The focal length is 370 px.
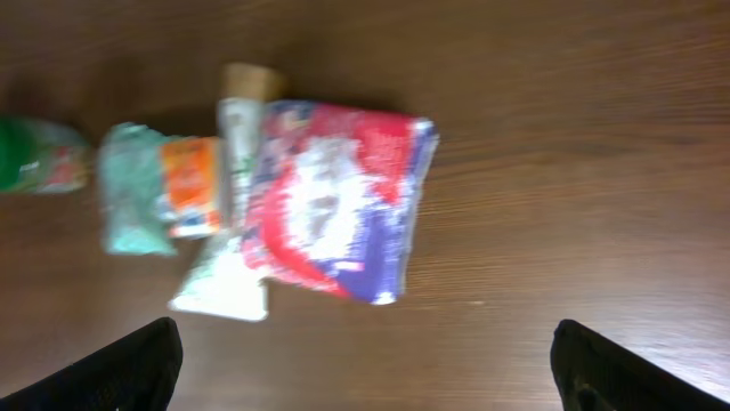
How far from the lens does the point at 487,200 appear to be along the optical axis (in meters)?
0.29

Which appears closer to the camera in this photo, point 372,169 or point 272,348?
point 372,169

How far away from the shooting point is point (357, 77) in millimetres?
315

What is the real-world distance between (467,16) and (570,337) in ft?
0.91

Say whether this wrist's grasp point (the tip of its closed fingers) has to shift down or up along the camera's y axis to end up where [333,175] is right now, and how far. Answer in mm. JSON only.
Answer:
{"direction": "up", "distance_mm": 55}

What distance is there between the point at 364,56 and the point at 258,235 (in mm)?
173

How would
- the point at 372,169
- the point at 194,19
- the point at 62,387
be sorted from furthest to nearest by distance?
1. the point at 194,19
2. the point at 372,169
3. the point at 62,387

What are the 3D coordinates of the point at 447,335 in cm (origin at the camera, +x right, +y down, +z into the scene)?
(6.9, 10.6, 29.8)

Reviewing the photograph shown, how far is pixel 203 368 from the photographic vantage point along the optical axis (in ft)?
1.15

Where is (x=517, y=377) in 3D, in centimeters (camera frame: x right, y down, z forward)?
(12.1, 13.5, 28.7)

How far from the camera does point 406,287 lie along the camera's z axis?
30.6 cm

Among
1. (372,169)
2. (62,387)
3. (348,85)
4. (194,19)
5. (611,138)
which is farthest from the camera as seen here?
(194,19)

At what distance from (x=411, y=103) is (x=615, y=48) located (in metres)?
0.15

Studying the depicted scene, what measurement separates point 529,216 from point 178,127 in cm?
32.5

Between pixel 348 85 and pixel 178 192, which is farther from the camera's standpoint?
pixel 348 85

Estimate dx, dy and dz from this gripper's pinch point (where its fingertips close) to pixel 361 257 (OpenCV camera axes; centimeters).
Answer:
(0.0, 0.1, 15.9)

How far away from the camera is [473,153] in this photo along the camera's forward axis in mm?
293

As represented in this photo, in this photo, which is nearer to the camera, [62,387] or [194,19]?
[62,387]

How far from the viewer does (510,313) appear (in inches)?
11.32

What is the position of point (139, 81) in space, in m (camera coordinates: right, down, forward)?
(-0.221, -0.122, 0.366)

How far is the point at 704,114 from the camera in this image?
258mm

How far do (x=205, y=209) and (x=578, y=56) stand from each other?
304mm

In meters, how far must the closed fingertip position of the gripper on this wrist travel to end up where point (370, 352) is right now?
0.24

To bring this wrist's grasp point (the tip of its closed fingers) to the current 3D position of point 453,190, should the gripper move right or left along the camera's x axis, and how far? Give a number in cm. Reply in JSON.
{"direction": "right", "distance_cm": 7.4}

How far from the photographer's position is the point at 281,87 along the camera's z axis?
0.30m

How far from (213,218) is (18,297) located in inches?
11.93

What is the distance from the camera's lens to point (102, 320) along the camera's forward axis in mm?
376
